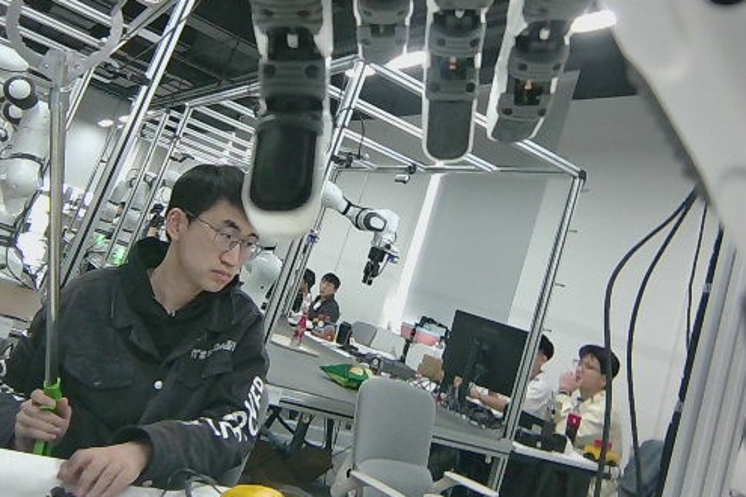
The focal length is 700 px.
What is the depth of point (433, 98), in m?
0.230
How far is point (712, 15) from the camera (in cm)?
7.6
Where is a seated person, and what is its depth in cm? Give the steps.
Location: (169, 375)
Opposite edges: (82, 275), (249, 451)
Apparent size = √((249 − 82)² + (451 − 275)²) = 243 px
Physical size ≈ 46.1 cm
Distance = focal length × physical size / apparent size = 700 × 46.1 / 243 = 132.8 cm
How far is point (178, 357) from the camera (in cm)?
128.5
